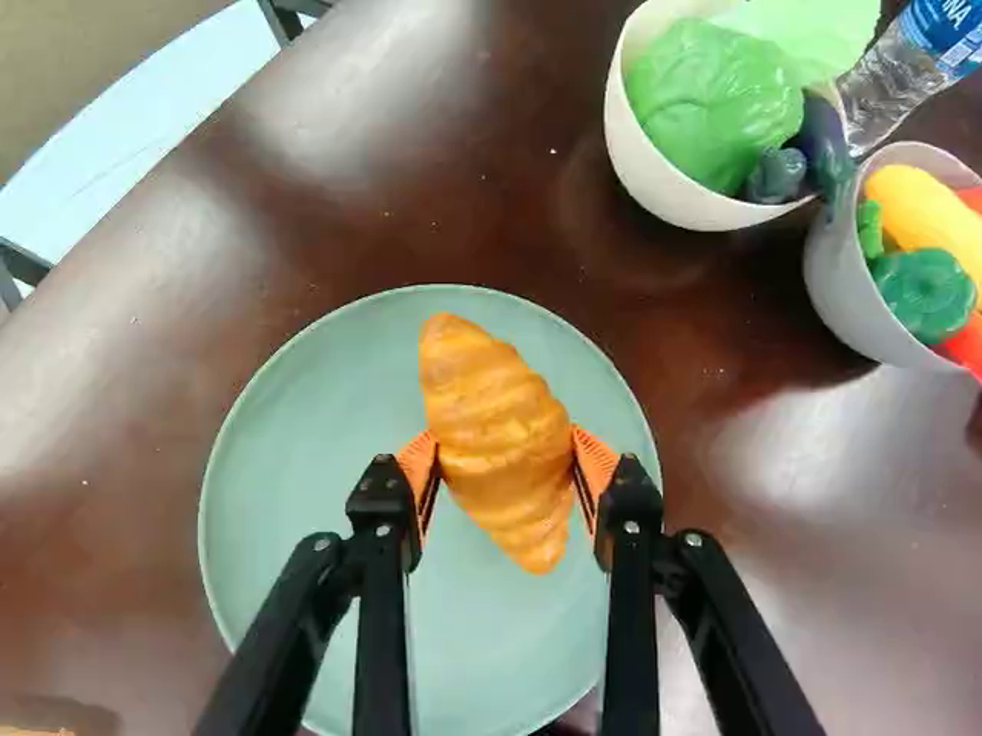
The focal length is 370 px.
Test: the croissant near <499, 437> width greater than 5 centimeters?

yes

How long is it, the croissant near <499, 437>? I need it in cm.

Approximately 13.6 centimeters.

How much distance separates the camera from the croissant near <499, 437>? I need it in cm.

It's roughly 15.7 centimeters from the lens.

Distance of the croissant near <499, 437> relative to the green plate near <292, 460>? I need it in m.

Around 0.131 meters.

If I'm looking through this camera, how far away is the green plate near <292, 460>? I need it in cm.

20.7 centimeters or so.

